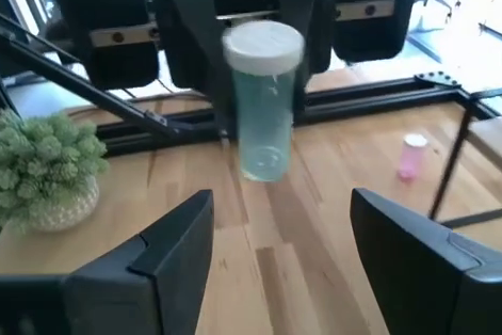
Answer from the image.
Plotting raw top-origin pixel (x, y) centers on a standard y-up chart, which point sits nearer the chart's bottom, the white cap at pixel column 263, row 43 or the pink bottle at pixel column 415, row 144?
the white cap
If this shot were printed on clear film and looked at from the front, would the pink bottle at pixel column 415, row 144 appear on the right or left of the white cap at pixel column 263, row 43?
right
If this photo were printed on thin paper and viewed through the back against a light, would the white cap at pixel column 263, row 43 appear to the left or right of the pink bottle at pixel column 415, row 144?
right
